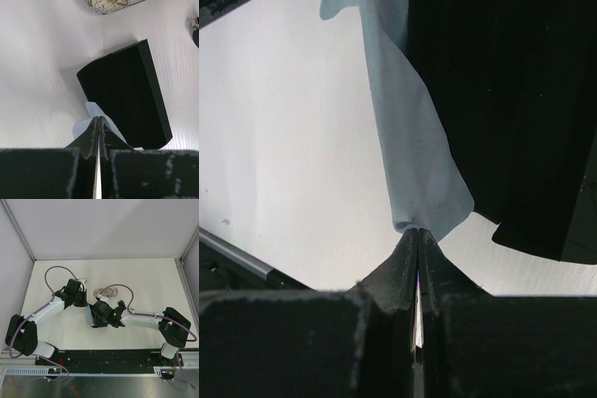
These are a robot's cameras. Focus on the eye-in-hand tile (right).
Can you tell how far the pale blue cloth at (x=415, y=141) is from the camera?
Answer:
148 mm
Tell me: the spot at pixel (x=510, y=47) or the spot at pixel (x=364, y=120), which is nearer the camera?
Answer:
the spot at pixel (x=510, y=47)
Which of the spot at pixel (x=209, y=199) or the spot at pixel (x=580, y=88) is the shorter distance from the camera?
Answer:
the spot at pixel (x=580, y=88)
Is the spot at pixel (x=390, y=128) in excess of 80 mm from the lens? True or false?
Answer:
true
checking depth order, the spot at pixel (x=512, y=226) or the spot at pixel (x=216, y=49) nearer the camera?
Answer:
the spot at pixel (x=512, y=226)
How long would a straight line from the spot at pixel (x=510, y=47) to the pale blue cloth at (x=415, y=141) be?
Answer:
73 mm
What is the distance between the spot at pixel (x=512, y=226) and the spot at pixel (x=216, y=49), measured point to point?
Answer:
269 mm
